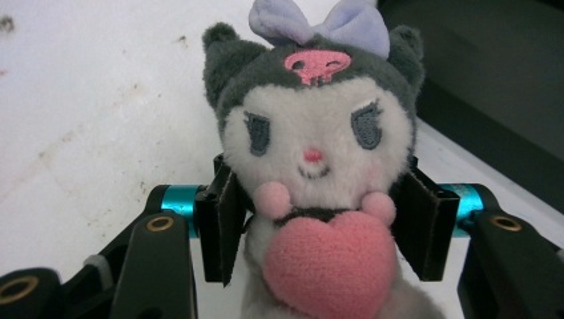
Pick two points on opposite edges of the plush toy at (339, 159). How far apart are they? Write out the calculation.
Real size ≈ 5.5 cm
Opposite edges: (230, 167), (412, 154)
Apparent size = √((412 − 230)² + (167 − 154)²) = 182 px
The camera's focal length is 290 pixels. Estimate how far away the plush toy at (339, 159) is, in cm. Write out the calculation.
Distance = focal length × real size / apparent size = 290 × 5.5 / 182 = 8.8 cm
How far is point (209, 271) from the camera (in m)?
0.081
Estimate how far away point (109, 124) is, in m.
0.184
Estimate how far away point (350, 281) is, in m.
0.064
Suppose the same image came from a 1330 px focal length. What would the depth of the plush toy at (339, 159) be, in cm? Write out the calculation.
Distance = focal length × real size / apparent size = 1330 × 5.5 / 182 = 40.2 cm
